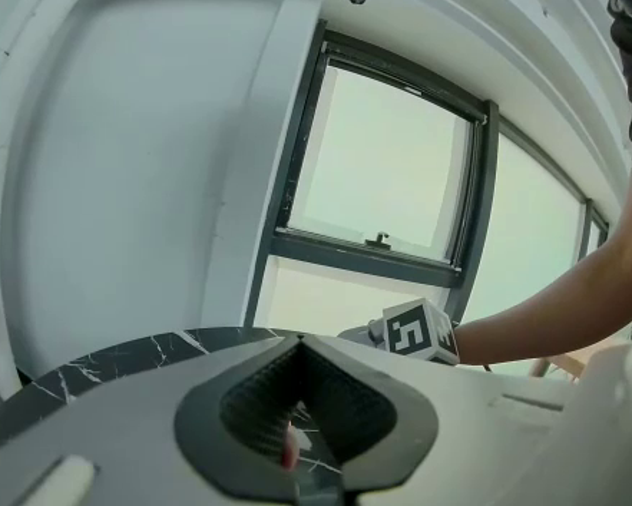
Please determine how far apart the point at (133, 230) and the point at (138, 62) are.
a. 12.1in
b. 17.7in
c. 8.3in
d. 5.6in
b.
I want to know how far the point at (412, 181) is from the camera.
a. 34.8in
b. 7.6in
c. 74.5in
d. 16.3in
a.
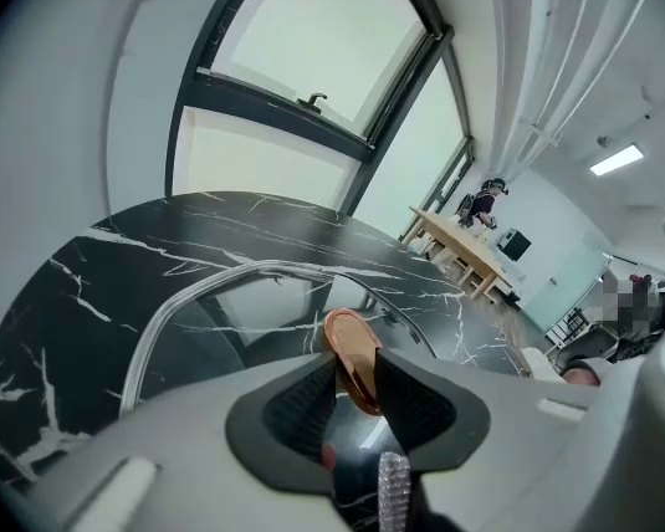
Please determine how far apart the point at (431, 100) and the point at (471, 157) are.
a. 158.3in
b. 83.9in
b.
I want to know how far the point at (198, 264) is from the camera.
a. 7.6in
b. 13.1in
a.
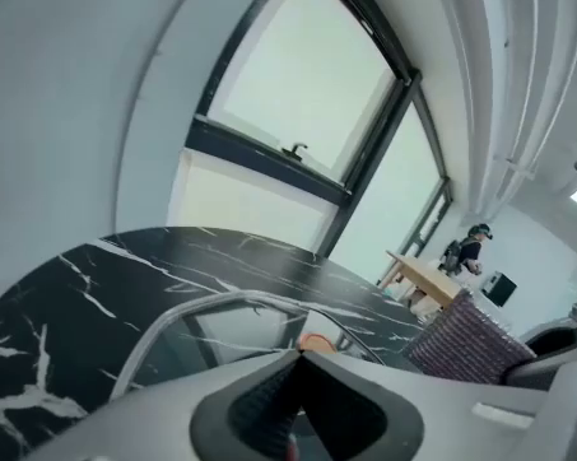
Please determine how far apart the point at (338, 327) and the point at (140, 167) are.
a. 31.8in
b. 16.6in
c. 60.9in
b.
I want to know how far the point at (460, 164) is from the camera.
a. 96.6in
b. 60.4in
b.
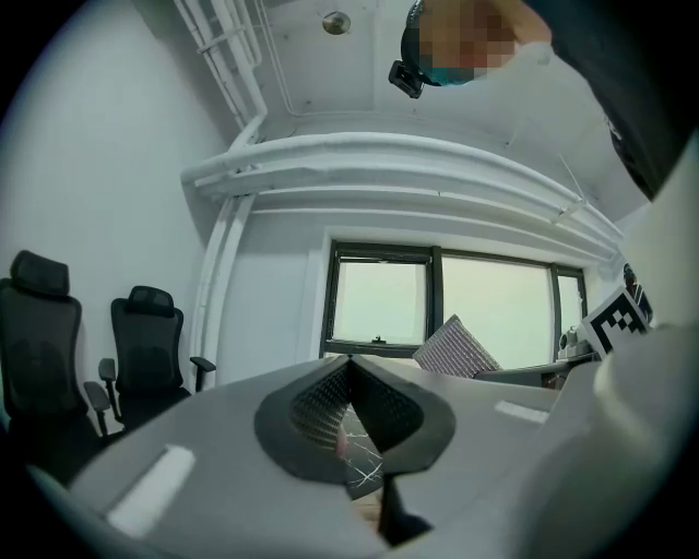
Please determine how far apart the point at (365, 325) and the point at (483, 223) are.
a. 84.4in
b. 20.0in
c. 32.3in
d. 52.2in
d.
I want to know how far the point at (483, 223) is from the camera.
a. 15.7in
b. 73.1in
c. 43.8in
d. 26.2in
c.
